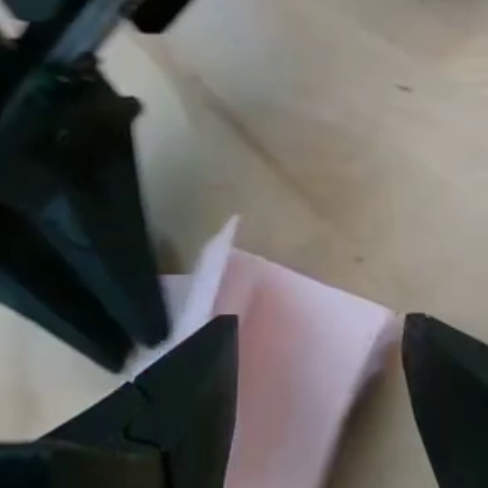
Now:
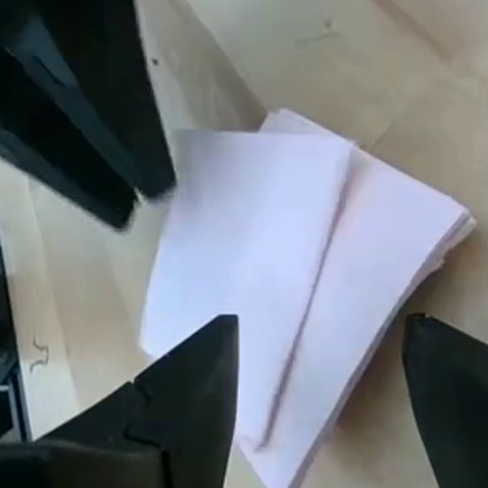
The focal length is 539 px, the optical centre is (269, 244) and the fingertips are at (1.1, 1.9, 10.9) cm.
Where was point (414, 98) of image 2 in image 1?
[298, 248]
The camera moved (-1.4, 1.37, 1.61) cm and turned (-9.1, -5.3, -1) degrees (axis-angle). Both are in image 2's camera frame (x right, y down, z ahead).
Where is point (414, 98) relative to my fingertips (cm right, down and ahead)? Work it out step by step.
Match in image 1: (298, 248)
Lens distortion: small
With the camera's turn undone = (298, 248) rotated by (9.1, 5.3, 1) degrees = (350, 162)
Shift in x = 350 - 414 = -64 px
Pixels from centre = 350 - 269 = 81 px
Depth = (focal length × move right - pixels from centre × move ahead) / shift = (539 × (-1.4) - 81 × 1.61) / (-64) = (-754.6 - 130.41) / (-64) = -885.01 / (-64) = 13.8 cm
Right of the camera = (x - centre x) × depth / focal length = (414 - 269) × 13.8 / 539 = 3.7 cm
Down from the camera = (y - centre y) × depth / focal length = (98 - 244) × 13.8 / 539 = -3.7 cm
Offset = (right, down, depth) - fingertips = (3.7, -3.7, 13.8) - (1.1, 1.9, 10.9) = (2.6, -5.6, 2.9) cm
Between the fingers? no
